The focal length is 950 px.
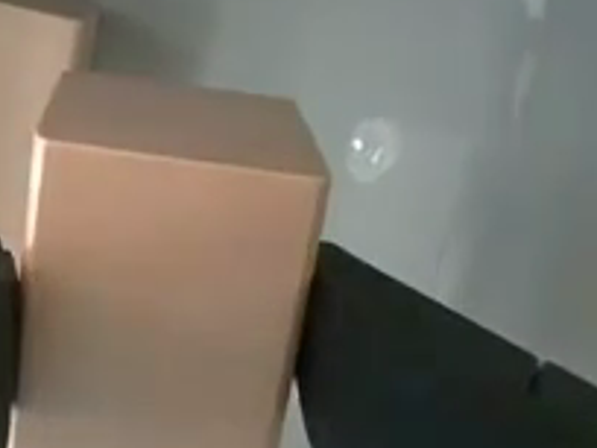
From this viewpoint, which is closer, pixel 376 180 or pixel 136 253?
pixel 136 253

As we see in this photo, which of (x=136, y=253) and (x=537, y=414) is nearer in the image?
(x=537, y=414)

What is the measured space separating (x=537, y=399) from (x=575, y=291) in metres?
0.11

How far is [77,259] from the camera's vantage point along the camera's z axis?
0.314 ft

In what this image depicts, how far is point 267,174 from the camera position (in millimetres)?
95

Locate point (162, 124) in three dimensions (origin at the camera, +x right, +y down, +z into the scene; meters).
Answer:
(-0.015, -0.011, 0.101)

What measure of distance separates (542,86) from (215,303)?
3.44 inches

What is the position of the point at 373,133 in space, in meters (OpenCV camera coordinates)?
(0.012, -0.016, 0.169)

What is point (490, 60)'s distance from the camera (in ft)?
0.54

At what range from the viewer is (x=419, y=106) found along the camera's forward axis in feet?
0.55

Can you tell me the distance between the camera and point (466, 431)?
0.07m

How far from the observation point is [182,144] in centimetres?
9.7

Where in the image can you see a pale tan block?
(156,206)

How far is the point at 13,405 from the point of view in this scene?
99mm

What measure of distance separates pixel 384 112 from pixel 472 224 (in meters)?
0.03

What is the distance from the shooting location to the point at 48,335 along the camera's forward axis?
97mm
